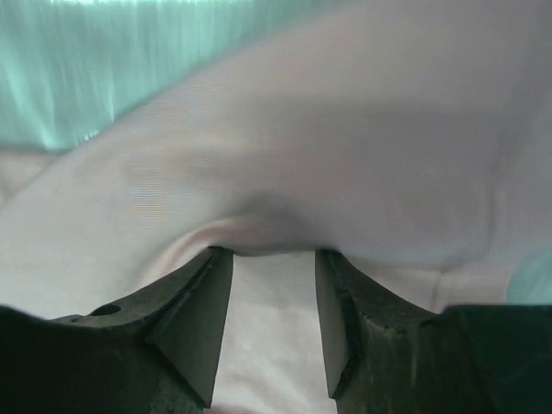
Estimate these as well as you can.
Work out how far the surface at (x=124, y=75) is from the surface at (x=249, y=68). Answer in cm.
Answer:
4.4 cm
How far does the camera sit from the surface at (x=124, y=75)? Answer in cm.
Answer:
12.4 cm
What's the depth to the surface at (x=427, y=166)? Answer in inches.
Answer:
4.9 in
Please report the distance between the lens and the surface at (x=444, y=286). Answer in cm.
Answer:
15.4 cm
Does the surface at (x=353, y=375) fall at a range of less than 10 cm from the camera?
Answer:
yes
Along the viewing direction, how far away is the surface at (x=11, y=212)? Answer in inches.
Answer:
6.3 in
